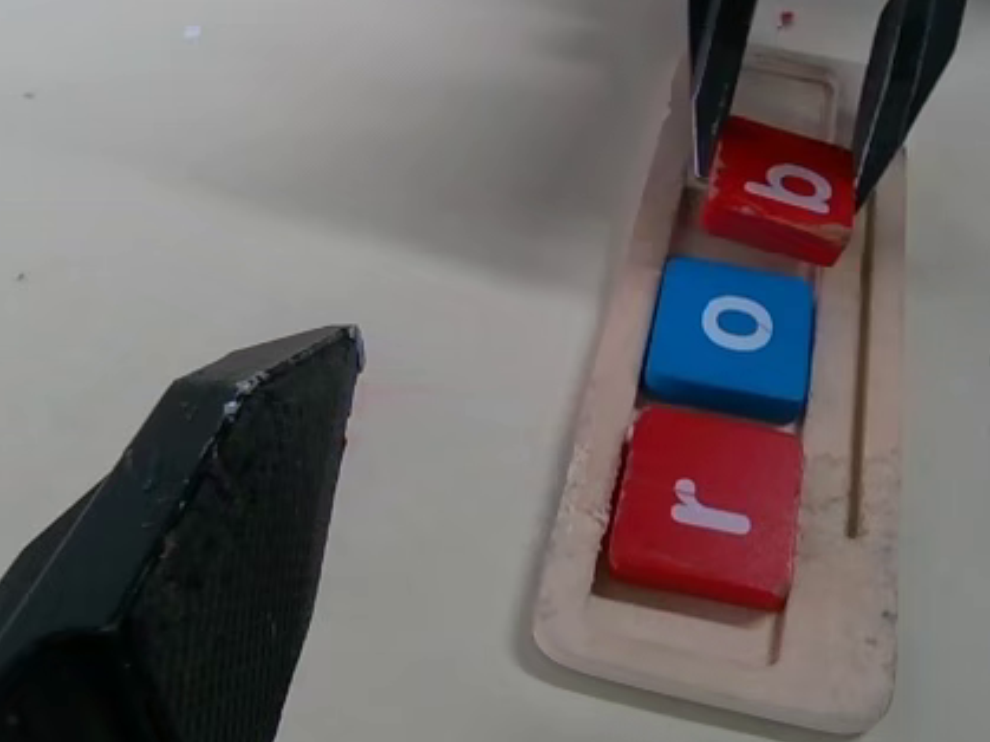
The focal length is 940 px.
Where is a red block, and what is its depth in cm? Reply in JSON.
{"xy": [707, 502], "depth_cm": 15.9}
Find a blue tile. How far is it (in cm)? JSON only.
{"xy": [728, 343], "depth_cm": 18.1}
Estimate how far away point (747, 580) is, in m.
0.151
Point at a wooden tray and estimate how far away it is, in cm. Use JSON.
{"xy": [813, 667], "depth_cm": 14.5}
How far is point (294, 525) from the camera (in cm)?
8.3
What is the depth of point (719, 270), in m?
0.193
